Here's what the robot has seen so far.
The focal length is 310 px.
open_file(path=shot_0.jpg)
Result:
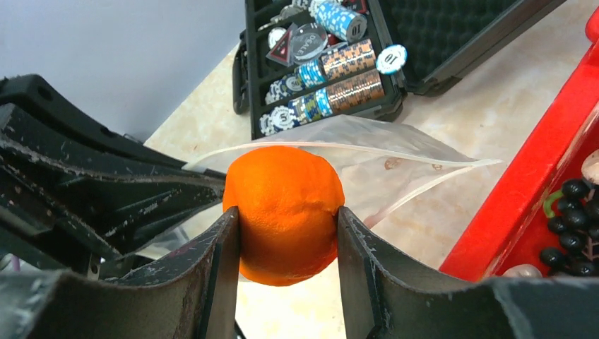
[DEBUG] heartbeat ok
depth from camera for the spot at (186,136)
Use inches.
22.5 inches
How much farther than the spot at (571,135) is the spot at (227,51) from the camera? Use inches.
21.9 inches
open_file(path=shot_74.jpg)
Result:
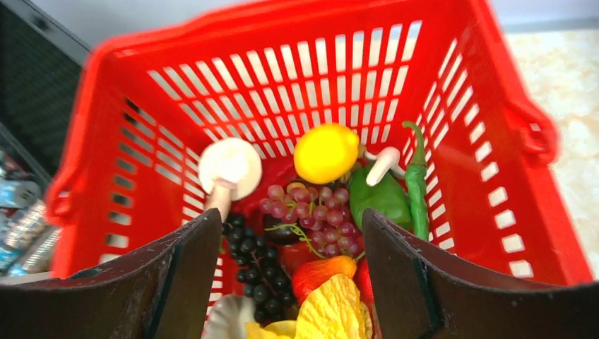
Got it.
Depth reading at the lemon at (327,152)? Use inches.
13.7 inches
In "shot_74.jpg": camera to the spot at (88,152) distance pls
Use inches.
9.1 inches
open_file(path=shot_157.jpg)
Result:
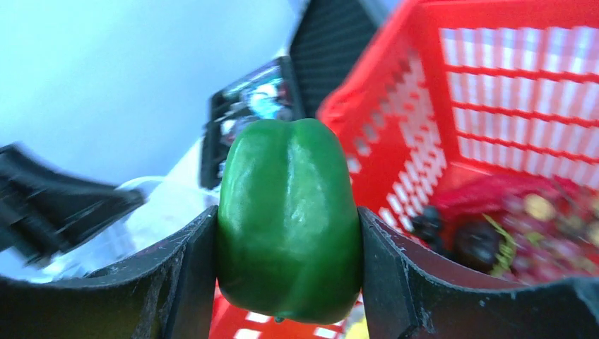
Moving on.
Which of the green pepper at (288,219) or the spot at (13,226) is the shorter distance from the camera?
the green pepper at (288,219)
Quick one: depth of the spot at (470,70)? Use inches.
11.7 inches
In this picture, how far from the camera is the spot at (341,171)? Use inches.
5.0 inches
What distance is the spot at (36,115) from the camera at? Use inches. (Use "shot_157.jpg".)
23.2 inches
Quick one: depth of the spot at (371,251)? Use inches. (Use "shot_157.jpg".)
4.7 inches
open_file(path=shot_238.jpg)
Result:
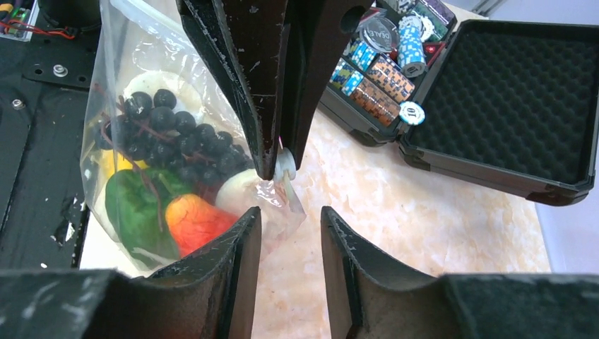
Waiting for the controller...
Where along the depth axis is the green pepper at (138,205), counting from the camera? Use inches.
9.0 inches
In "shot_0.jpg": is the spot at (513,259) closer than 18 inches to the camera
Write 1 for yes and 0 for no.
1
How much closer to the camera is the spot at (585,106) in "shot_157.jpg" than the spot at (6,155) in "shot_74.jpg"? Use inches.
8.4 inches
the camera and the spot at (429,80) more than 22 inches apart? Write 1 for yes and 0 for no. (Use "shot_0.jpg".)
0
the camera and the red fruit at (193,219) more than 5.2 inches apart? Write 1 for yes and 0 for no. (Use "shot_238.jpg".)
1
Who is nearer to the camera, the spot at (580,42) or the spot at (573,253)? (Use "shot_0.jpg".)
the spot at (573,253)
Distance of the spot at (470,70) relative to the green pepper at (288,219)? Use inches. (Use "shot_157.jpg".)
10.9 inches
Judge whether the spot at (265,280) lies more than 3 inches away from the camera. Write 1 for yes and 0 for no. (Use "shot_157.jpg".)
1
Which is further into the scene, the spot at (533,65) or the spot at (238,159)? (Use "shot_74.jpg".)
the spot at (533,65)
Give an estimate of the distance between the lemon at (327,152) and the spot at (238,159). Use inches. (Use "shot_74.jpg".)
4.4 inches
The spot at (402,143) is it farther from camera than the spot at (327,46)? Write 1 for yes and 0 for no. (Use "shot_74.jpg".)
1
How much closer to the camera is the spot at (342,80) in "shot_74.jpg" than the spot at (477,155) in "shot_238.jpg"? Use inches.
3.5 inches
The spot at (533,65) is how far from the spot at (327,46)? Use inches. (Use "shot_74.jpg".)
15.0 inches
